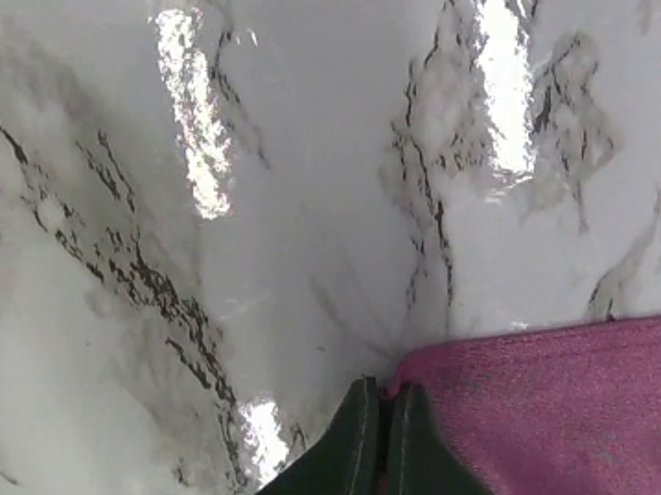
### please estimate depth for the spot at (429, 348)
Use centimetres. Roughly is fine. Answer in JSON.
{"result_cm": 15}

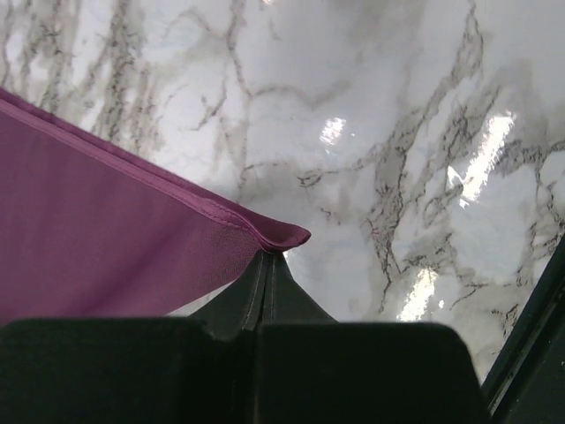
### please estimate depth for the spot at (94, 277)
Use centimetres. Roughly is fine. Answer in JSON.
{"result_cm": 22}

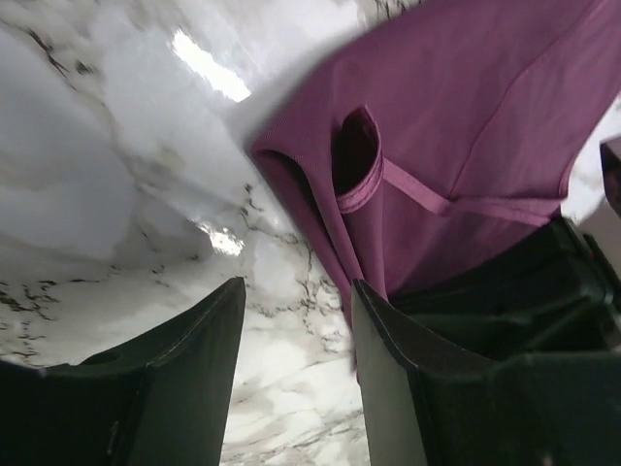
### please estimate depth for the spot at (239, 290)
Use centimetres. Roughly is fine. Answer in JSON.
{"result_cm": 14}

